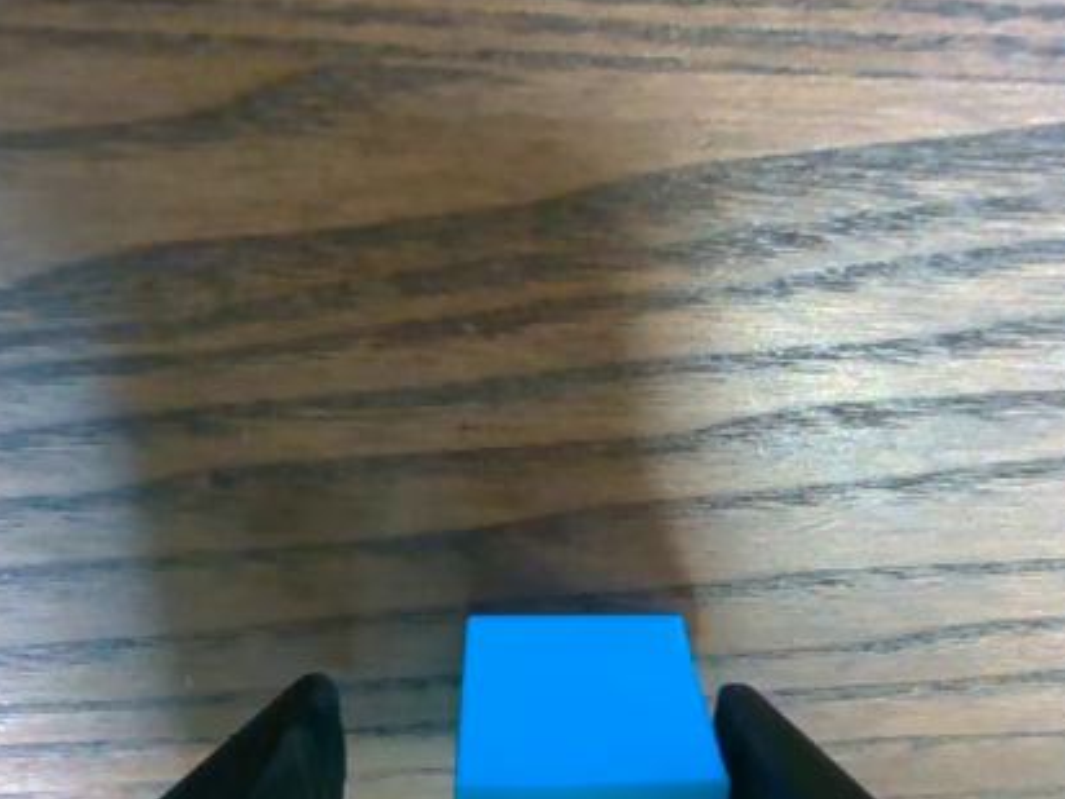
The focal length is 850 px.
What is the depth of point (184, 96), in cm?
7.5
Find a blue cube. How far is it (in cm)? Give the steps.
Location: (590, 771)
Edges: (458, 769), (722, 769)
Size in the image = 722 - 458 = 264 px
True size ≈ 2.4 cm
Distance = focal length × true size / size in the image = 850 × 2.4 / 264 = 7.7 cm
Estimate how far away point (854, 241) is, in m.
0.08
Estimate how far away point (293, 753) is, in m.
0.08
